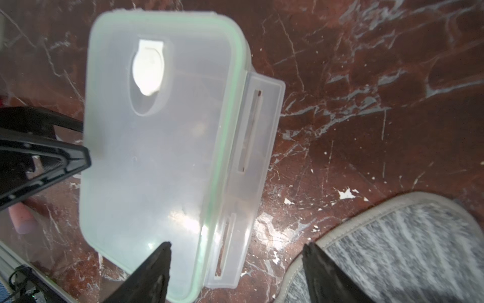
Q1. which way in the cam pic up or down so the jaws face the grey cloth at 409,250
A1. down

Q2. which way in the cam pic up or down so the jaws face the lid at 169,62
A2. up

Q3. depth from camera for the grey cloth at 409,250
A3. approx. 12.9 cm

Q4. Would you need to slide right to line up with the lid at 169,62?
A4. no

Q5. To center the gripper on the grey cloth at 409,250, go left or right?
A5. right

